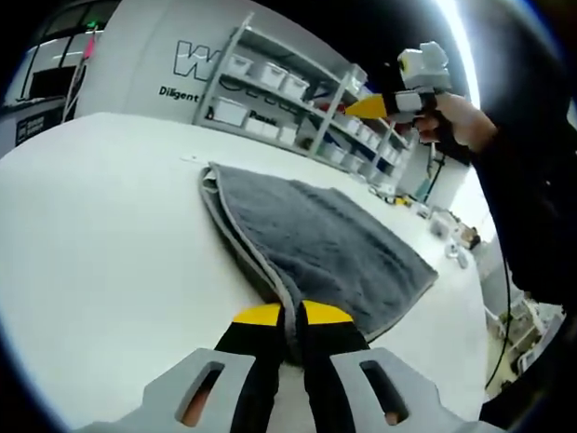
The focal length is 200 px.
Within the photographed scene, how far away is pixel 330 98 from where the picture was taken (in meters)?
2.791

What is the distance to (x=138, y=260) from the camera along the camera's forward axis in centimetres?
11.0

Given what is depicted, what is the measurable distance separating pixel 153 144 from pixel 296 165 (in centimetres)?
53.6

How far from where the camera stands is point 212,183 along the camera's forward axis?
0.268 m

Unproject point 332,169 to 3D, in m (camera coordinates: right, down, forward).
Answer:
(0.289, -0.311, 1.248)

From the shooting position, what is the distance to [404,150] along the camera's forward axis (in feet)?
13.374

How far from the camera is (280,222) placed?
0.778 feet

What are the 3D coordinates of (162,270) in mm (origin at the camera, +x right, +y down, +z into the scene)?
(-89, 38, 116)

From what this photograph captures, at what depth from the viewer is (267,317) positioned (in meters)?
0.089

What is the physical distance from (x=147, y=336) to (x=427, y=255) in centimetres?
57.8

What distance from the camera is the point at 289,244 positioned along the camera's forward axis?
0.656 ft

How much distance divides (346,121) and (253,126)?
1.451 meters

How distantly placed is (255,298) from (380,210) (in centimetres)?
64.8

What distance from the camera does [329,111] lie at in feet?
7.719

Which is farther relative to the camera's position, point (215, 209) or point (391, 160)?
point (391, 160)

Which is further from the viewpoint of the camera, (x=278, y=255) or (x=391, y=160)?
(x=391, y=160)

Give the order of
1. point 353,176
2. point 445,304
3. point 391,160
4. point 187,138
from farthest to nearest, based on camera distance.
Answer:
1. point 391,160
2. point 353,176
3. point 187,138
4. point 445,304

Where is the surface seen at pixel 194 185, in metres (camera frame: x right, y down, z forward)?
(-0.132, -0.043, 0.252)

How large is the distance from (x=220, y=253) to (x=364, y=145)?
3787 millimetres

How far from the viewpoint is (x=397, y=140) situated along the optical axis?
3.593 metres

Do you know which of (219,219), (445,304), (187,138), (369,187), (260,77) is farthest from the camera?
(260,77)

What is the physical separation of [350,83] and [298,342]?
3.118 m

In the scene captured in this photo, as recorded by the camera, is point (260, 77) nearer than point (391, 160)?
Yes
